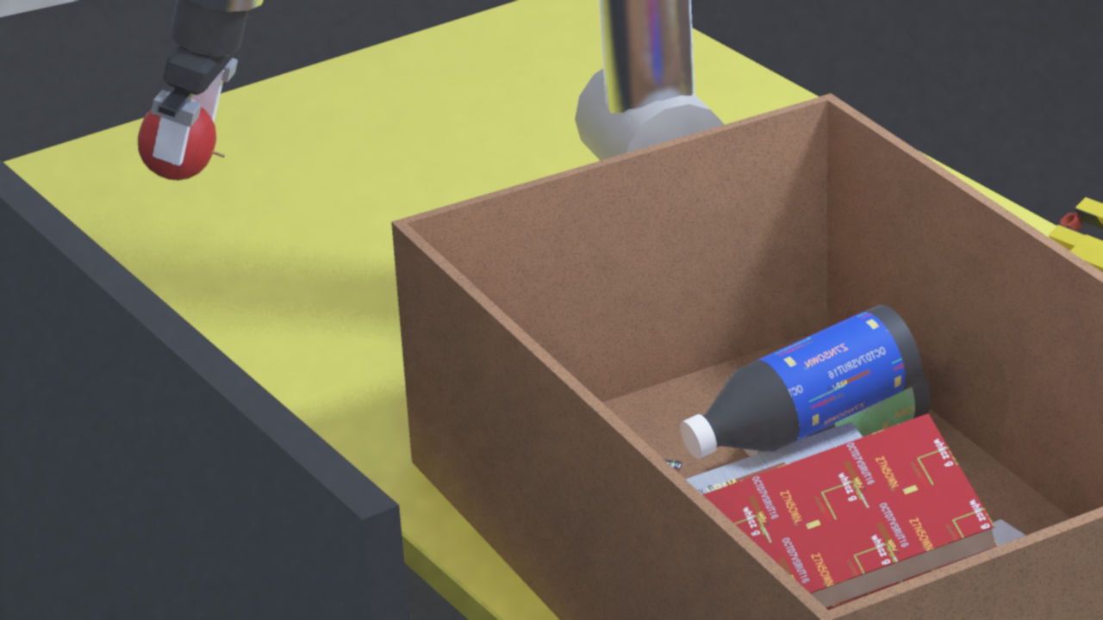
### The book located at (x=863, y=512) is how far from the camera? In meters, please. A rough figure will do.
I'd estimate 1.9 meters.

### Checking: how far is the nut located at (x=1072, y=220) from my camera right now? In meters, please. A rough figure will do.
I'd say 2.3 meters.

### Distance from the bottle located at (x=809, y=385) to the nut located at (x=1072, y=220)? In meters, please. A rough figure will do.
~0.4 meters

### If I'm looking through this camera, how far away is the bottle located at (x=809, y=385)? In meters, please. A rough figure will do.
2.0 meters from the camera.

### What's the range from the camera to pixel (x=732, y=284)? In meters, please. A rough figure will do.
It's roughly 2.3 meters from the lens.

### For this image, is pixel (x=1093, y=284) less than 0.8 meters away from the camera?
nope

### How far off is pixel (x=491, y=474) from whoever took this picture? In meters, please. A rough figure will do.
I'd say 2.1 meters.

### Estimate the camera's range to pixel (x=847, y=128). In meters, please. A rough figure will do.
Somewhere near 2.3 meters.

